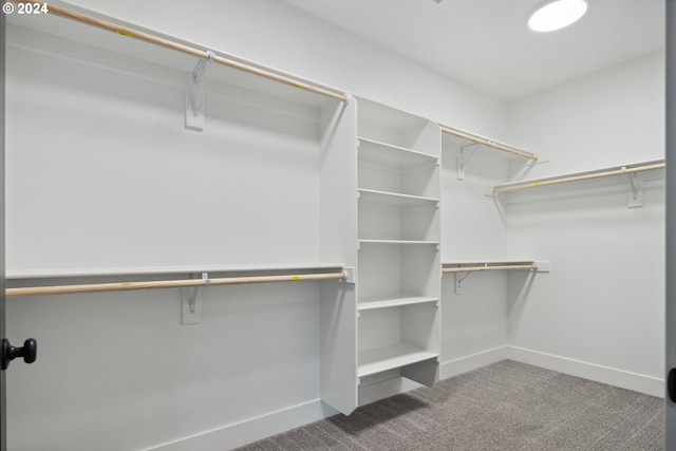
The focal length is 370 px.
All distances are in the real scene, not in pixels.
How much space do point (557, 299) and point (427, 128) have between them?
81.1 inches

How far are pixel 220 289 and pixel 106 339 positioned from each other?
1.87 ft

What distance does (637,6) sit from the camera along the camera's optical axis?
2377mm

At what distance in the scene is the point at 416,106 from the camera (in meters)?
3.08

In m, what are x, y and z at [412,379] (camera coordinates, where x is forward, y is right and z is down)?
(2.67, 0.54, 1.12)

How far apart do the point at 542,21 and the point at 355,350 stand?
8.18 feet

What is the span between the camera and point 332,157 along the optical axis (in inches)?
93.2

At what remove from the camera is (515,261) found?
11.1ft

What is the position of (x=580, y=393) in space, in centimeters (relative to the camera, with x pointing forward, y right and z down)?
(283, 187, 129)

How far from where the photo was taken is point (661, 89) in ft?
9.36

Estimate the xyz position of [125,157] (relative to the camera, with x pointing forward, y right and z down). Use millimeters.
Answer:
(1821, -1056, -336)

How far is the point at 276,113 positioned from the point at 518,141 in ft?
8.87

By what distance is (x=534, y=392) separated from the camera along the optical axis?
284cm

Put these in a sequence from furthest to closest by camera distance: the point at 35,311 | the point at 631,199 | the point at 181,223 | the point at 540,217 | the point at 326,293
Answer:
the point at 540,217
the point at 631,199
the point at 326,293
the point at 181,223
the point at 35,311

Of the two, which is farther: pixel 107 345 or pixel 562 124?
pixel 562 124

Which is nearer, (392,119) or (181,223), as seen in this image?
(181,223)

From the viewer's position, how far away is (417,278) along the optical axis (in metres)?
2.73

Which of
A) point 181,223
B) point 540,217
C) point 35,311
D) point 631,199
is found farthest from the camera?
point 540,217

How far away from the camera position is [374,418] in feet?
7.88

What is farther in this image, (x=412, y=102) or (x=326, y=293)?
(x=412, y=102)

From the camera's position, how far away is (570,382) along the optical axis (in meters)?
3.04

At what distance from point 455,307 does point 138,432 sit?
2507 millimetres

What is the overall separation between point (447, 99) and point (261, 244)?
2221 mm
